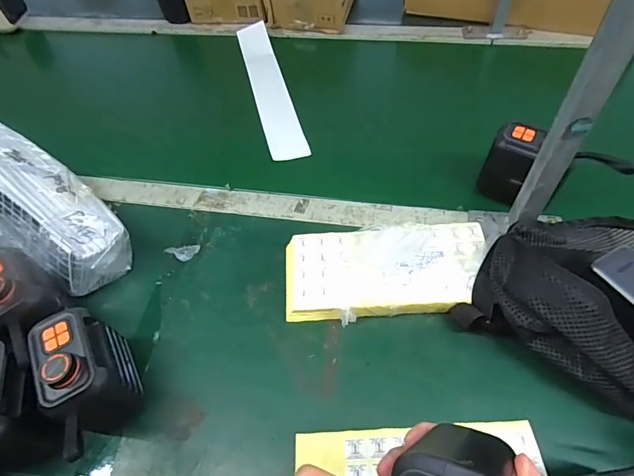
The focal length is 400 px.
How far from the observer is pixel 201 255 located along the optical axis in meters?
0.487

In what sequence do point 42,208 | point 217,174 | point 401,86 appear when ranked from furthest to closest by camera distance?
point 217,174, point 401,86, point 42,208

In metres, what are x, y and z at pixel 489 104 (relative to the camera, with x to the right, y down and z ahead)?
(0.334, -0.258, 0.767)

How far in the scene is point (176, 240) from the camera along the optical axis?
1.637 ft

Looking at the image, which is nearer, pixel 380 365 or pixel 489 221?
pixel 380 365

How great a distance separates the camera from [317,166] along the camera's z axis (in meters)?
0.887

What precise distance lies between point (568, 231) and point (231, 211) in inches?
15.99

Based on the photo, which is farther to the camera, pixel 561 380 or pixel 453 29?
pixel 453 29

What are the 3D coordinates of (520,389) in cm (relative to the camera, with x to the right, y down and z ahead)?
(19.5, 14.4, 38.0)

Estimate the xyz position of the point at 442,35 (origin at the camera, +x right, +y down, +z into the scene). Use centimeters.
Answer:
(23.1, -37.2, 72.9)

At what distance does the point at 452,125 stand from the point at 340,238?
1.622 ft

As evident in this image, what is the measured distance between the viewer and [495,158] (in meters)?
0.478

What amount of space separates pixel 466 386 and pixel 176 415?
280mm

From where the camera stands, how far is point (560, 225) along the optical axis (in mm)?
462

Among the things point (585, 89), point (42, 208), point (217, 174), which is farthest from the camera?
point (217, 174)

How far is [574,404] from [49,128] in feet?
4.223

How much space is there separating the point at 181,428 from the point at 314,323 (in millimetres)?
161

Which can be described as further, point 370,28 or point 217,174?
point 217,174

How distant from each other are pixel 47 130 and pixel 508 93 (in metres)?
1.163

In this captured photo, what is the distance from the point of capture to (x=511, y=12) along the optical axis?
2.338 feet

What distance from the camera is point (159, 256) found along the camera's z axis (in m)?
0.487

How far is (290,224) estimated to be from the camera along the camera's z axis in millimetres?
506

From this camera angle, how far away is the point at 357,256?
431 millimetres
